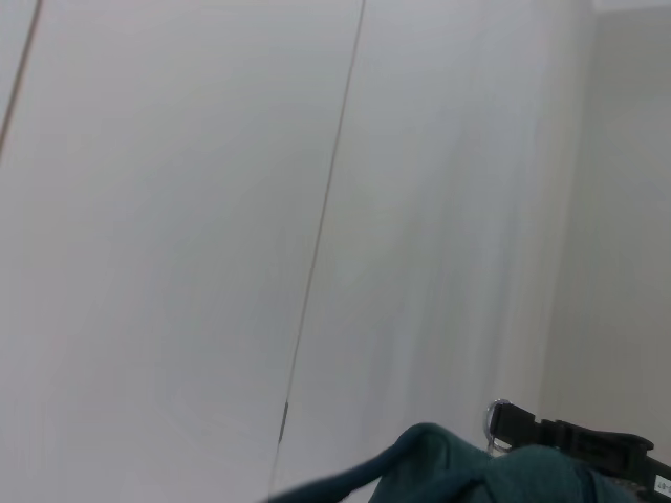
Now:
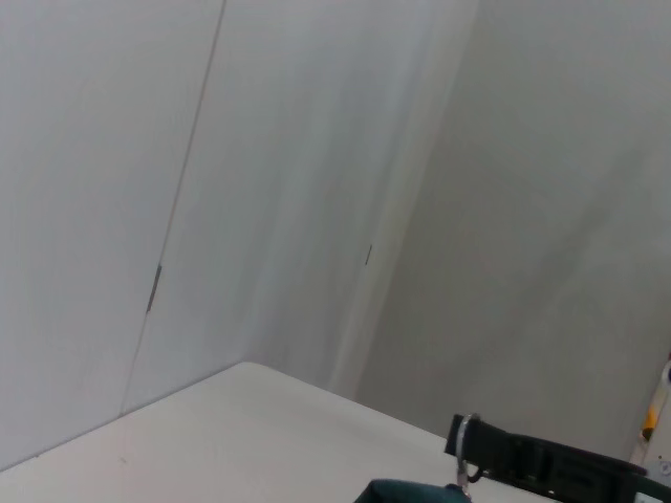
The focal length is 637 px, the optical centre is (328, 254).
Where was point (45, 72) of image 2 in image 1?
[210, 255]
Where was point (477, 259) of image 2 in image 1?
[619, 424]
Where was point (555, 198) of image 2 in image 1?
out of view
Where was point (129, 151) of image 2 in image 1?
[263, 307]
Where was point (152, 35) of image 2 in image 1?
[275, 229]
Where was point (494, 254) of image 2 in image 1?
[636, 416]
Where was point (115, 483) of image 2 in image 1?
out of view
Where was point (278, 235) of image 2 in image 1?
[391, 385]
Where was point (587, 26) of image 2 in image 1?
out of view
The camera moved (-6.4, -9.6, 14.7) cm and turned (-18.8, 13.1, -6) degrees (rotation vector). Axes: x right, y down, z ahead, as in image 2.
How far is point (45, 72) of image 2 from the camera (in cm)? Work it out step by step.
In image 1: (210, 255)
Lens distortion: small
Corrected for the turn = (210, 255) rotated by (18.8, -13.1, 6) degrees = (49, 6)
Shift in y = 6 − 72 = -66 px
Pixels from centre = 6 − 254 = -248 px
Depth = (focal length × move down − pixels from centre × move ahead) ÷ shift = (637 × (-9.6) − (-248) × 14.7) ÷ (-66) = (-6115.2 − (-3645.6)) ÷ (-66) = -2469.6 ÷ (-66) = 37.4 cm
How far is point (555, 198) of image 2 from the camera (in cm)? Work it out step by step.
In image 1: out of view, so can't triangulate
Depth by eye ≈ 153.3 cm
